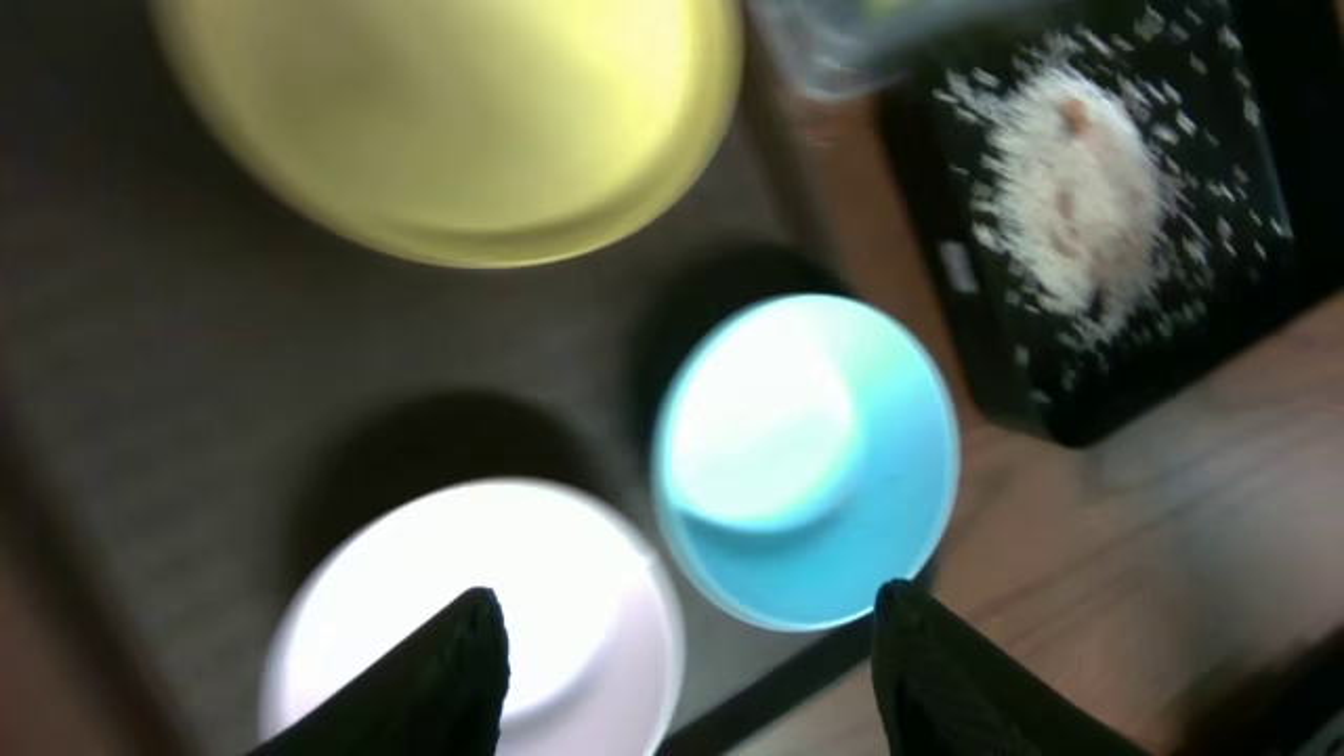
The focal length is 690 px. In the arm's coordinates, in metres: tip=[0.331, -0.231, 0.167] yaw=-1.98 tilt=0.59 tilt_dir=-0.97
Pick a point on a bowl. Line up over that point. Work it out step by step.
Bowl: at (805, 433)
Spot straight below the gripper: (539, 501)
Error right in the picture ≈ 0.113 m
Error up in the picture ≈ 0.018 m
Picture right, in the arm's axes = (cos(yaw), sin(yaw)) = (cos(-1.98), sin(-1.98)) = (-0.398, -0.917)
Picture up, in the arm's axes = (-sin(yaw), cos(yaw)) = (0.917, -0.398)
Move = error right × picture right + error up × picture up = 0.113 × (-0.398, -0.917) + 0.018 × (0.917, -0.398) = (-0.028, -0.111) m
Target = tip + move = (0.331, -0.231) + (-0.028, -0.111) = (0.303, -0.342) m
Length of the move = √((-0.028)² + (-0.111)²) = 0.114 m
Already lined up (within 0.02 m)? 0.114 ≥ 0.02, so no
